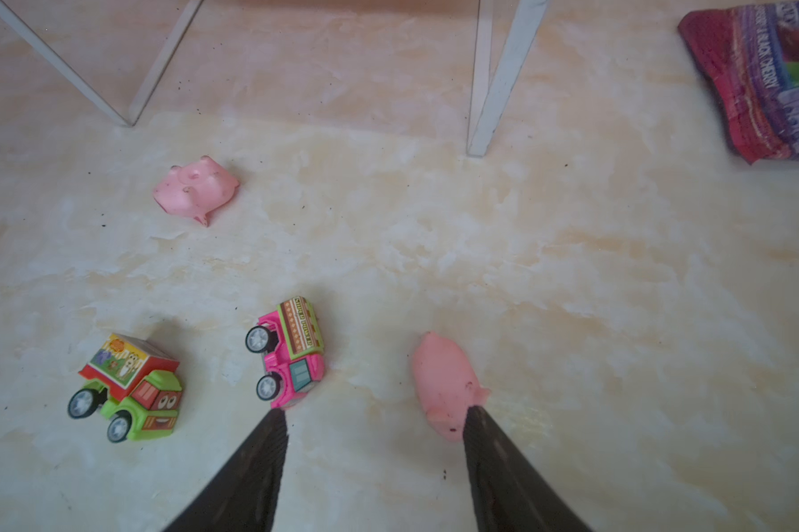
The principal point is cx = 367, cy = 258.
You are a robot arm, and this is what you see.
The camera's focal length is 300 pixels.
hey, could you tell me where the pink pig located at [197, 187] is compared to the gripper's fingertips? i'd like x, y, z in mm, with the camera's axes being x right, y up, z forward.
(-114, 89, 99)
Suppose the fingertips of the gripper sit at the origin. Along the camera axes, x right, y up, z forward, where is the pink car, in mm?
(-45, 7, 61)
